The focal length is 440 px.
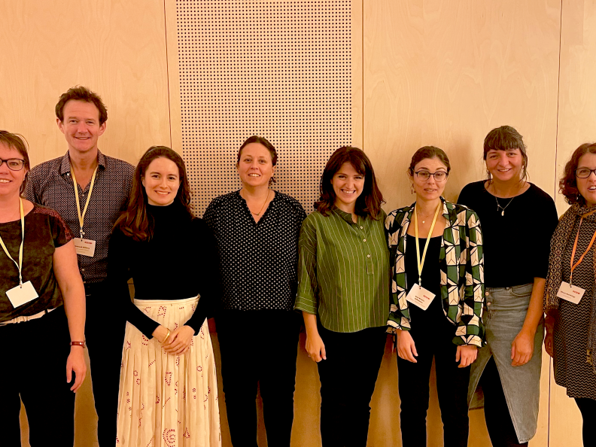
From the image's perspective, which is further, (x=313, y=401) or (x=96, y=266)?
(x=313, y=401)

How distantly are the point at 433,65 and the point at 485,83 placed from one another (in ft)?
1.20

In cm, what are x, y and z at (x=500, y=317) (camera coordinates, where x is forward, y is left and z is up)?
(243, -113, -53)

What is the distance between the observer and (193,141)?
9.35 ft

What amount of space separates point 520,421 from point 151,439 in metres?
2.01

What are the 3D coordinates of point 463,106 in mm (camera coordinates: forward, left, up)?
(2897, -1101, 780)

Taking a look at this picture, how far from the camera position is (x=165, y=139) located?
2.85 meters

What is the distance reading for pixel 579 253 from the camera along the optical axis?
2.22 metres

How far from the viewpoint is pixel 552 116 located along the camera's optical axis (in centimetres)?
290

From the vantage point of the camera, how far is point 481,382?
261 centimetres

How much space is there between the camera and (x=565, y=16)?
9.35 feet

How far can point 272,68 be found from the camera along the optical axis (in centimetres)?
282

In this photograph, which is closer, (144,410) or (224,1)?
(144,410)

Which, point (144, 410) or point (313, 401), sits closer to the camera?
point (144, 410)

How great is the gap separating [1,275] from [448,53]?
283 cm

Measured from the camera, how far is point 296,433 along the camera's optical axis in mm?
3008

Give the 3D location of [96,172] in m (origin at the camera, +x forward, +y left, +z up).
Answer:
(2.48, 1.14, 0.29)

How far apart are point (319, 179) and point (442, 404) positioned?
155cm

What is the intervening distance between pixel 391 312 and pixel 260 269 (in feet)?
2.46

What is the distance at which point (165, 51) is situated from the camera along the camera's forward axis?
279 cm

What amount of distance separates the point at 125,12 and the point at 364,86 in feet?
5.23
